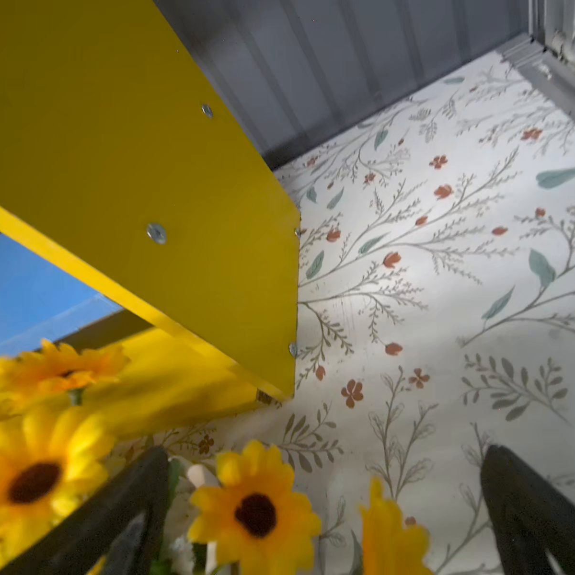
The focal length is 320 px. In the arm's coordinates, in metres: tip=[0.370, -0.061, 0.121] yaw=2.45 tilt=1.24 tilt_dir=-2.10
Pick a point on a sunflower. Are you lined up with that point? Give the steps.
Sunflower: at (259, 520)
Spot straight below the gripper: (418, 521)
Gap right in the picture ≈ -0.024 m
Gap up in the picture ≈ -0.011 m
Picture right, in the arm's axes = (cos(yaw), sin(yaw)) = (cos(2.45), sin(2.45)) = (-0.770, 0.638)
Picture up, in the arm's axes = (-sin(yaw), cos(yaw)) = (-0.638, -0.770)
Move = gap right × picture right + gap up × picture up = -0.024 × (-0.770, 0.638) + (-0.011) × (-0.638, -0.770) = (0.025, -0.007) m
Target = tip + move = (0.370, -0.061) + (0.025, -0.007) = (0.395, -0.068) m
Distance to move = √(0.025² + (-0.007)²) = 0.026 m
Lined up (within 0.02 m)? 0.026 ≥ 0.02, so no
